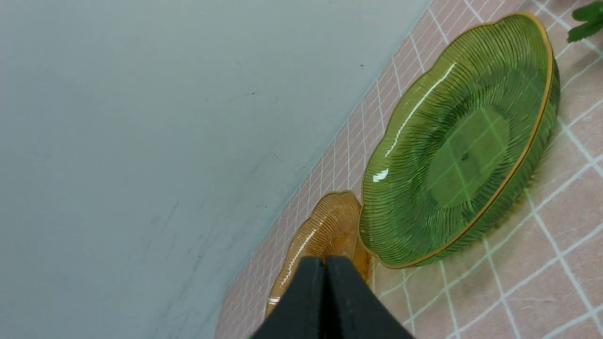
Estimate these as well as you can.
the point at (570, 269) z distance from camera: 25 centimeters
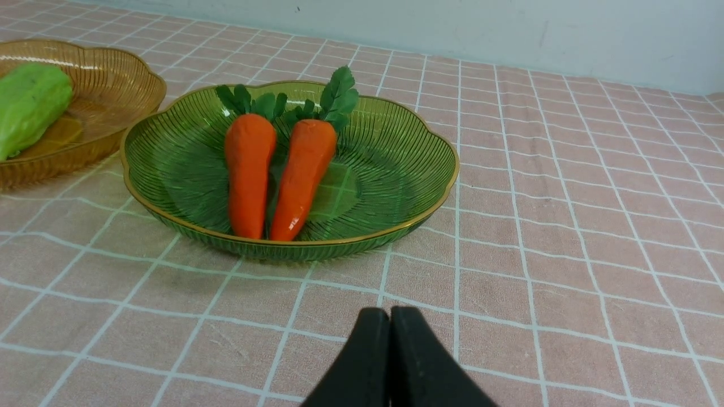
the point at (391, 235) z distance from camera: 33 centimeters
